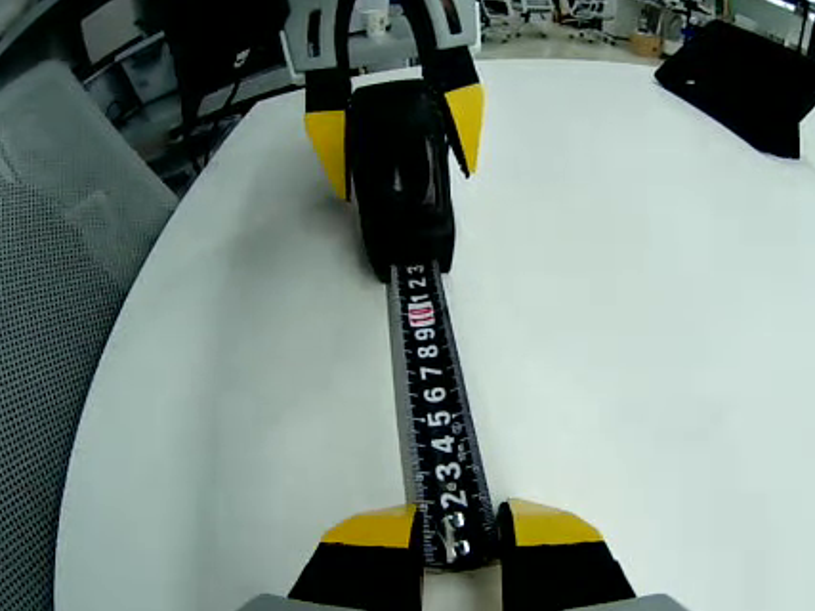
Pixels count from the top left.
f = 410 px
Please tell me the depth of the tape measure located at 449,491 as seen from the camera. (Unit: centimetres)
Around 12.0 cm
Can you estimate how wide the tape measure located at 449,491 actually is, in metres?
Around 0.025 m
